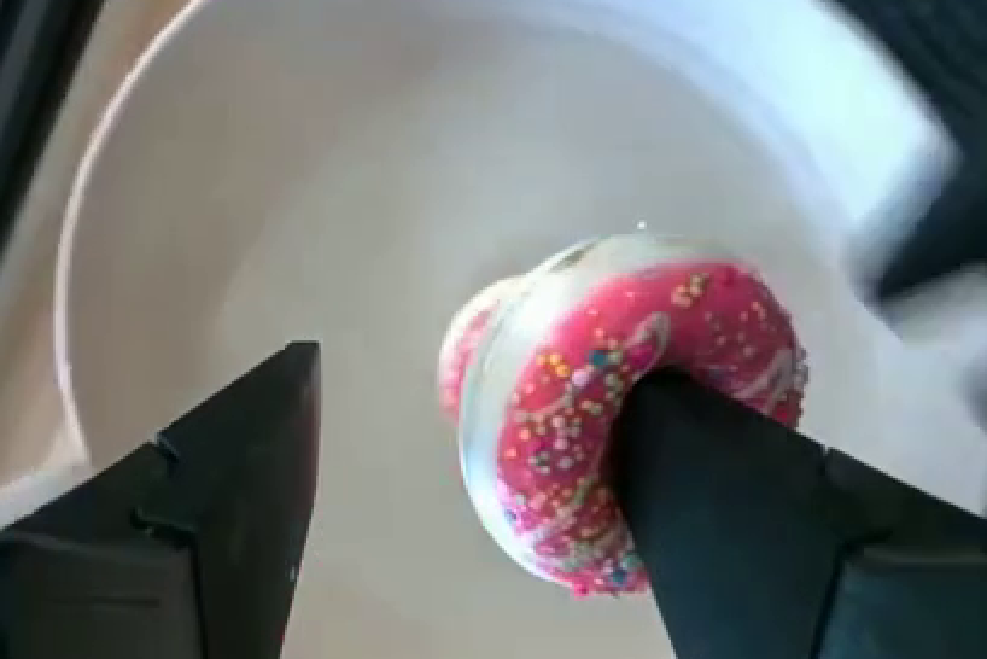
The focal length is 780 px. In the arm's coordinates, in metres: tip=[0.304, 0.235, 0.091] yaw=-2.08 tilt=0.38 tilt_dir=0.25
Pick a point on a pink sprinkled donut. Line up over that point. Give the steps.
Pink sprinkled donut: at (558, 423)
Spot straight below the gripper: (479, 387)
Offset right in the image ≈ 0.012 m
Offset up in the image ≈ 0.002 m
Image right, in the arm's axes = (cos(yaw), sin(yaw)) = (cos(-2.08), sin(-2.08)) = (-0.487, -0.873)
Image up, in the arm's axes = (-sin(yaw), cos(yaw)) = (0.873, -0.487)
Move = offset right · image right + offset up · image up = 0.012 · (-0.487, -0.873) + 0.002 · (0.873, -0.487) = (-0.004, -0.011) m
Goal = tip + move = (0.304, 0.235) + (-0.004, -0.011) = (0.300, 0.224) m
Distance to move = √((-0.004)² + (-0.011)²) = 0.012 m
Lined up before the move (within 0.02 m)? 0.012 < 0.02, so yes
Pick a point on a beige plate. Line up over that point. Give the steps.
Beige plate: at (355, 150)
Spot straight below the gripper: (479, 387)
Offset right in the image ≈ -0.040 m
Offset up in the image ≈ 0.037 m
Image right, in the arm's axes = (cos(yaw), sin(yaw)) = (cos(-2.08), sin(-2.08)) = (-0.487, -0.873)
Image up, in the arm's axes = (-sin(yaw), cos(yaw)) = (0.873, -0.487)
Move = offset right · image right + offset up · image up = -0.040 · (-0.487, -0.873) + 0.037 · (0.873, -0.487) = (0.052, 0.017) m
Goal = tip + move = (0.304, 0.235) + (0.052, 0.017) = (0.356, 0.252) m
Distance to move = √(0.052² + 0.017²) = 0.055 m
Lined up before the move (within 0.02 m)? 0.055 ≥ 0.02, so no
